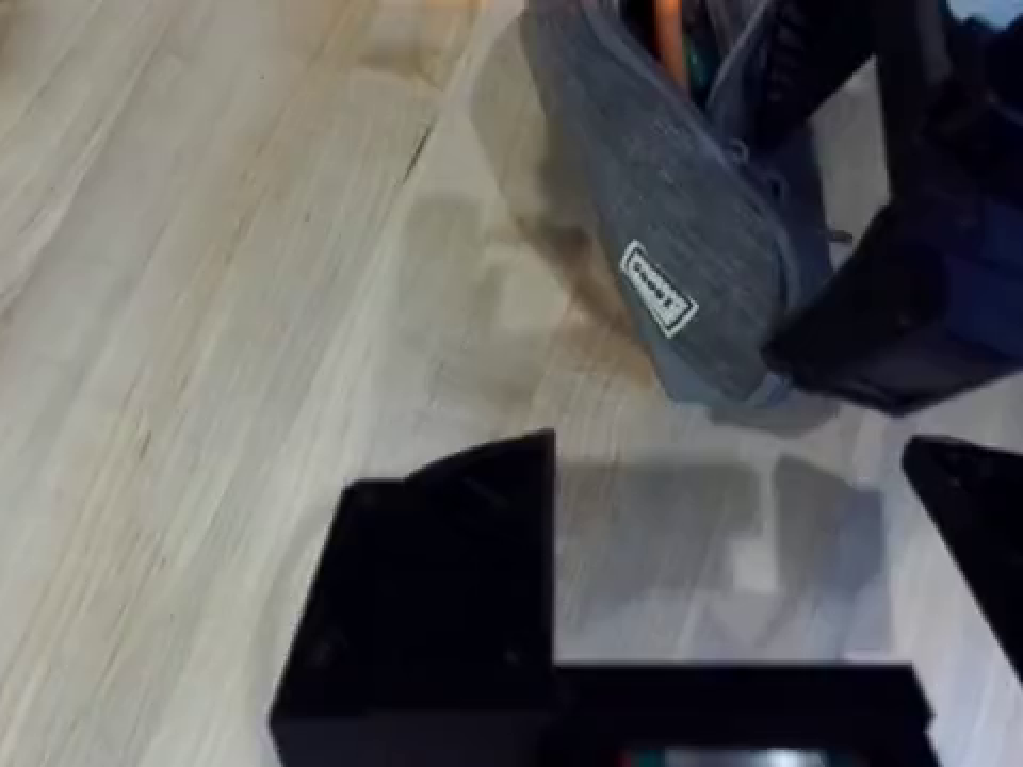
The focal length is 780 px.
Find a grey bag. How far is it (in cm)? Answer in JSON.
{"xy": [706, 211], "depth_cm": 27.4}
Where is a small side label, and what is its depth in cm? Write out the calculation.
Location: (674, 307)
Opposite edges: (622, 256), (686, 325)
Span in the image = √((686 - 622)² + (325 - 256)²) = 94 px
Physical span ≈ 3.8 cm
Distance = focal length × physical span / span in the image = 780 × 3.8 / 94 = 31.5 cm
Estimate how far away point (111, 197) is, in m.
0.353
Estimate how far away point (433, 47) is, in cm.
37.0
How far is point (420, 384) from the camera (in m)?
0.336
